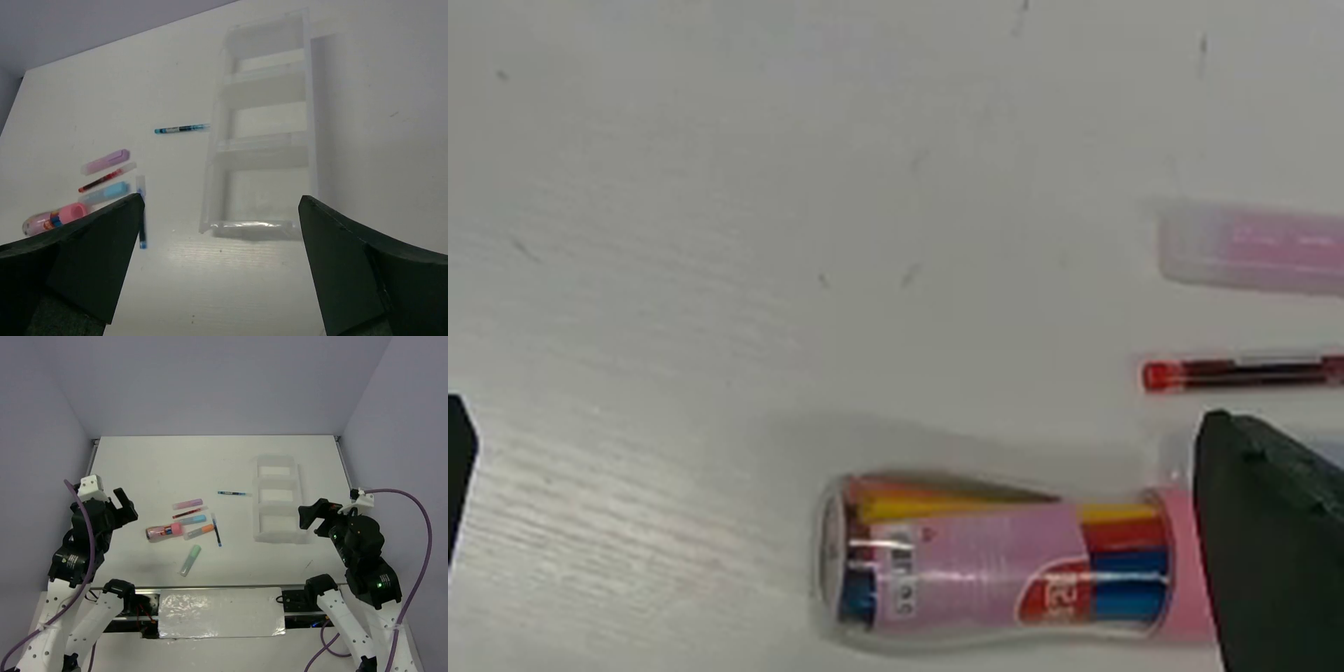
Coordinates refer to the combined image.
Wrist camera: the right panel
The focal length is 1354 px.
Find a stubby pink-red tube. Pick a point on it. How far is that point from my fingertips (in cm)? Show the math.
Where the fingertips would meet: pixel (822, 434), depth ~ 14.9 cm
Stubby pink-red tube: pixel (1008, 563), depth ~ 35.7 cm
Ahead = object depth - fingertip depth = 35.7 - 14.9 = 20.8 cm
Right of the fingertips ~ 4.1 cm
Down from the fingertips ~ 5.8 cm
Straight-line distance = sqrt(ahead**2 + right**2 + down**2) = sqrt(20.8**2 + 4.1**2 + 5.8**2) = 22.0 cm
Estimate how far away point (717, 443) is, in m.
0.393
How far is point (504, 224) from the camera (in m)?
0.400
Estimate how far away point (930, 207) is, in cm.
42.5
